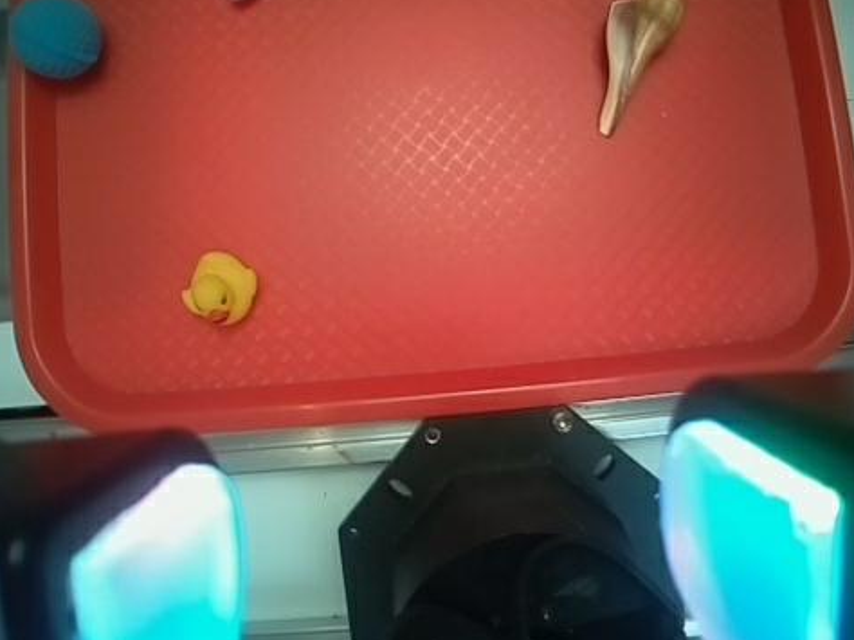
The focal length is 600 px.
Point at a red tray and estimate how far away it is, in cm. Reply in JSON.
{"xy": [451, 383], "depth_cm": 28.6}
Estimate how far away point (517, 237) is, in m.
0.300
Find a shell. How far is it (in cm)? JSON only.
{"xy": [640, 38], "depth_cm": 29.6}
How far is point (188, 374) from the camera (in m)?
0.292
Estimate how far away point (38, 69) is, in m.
0.281
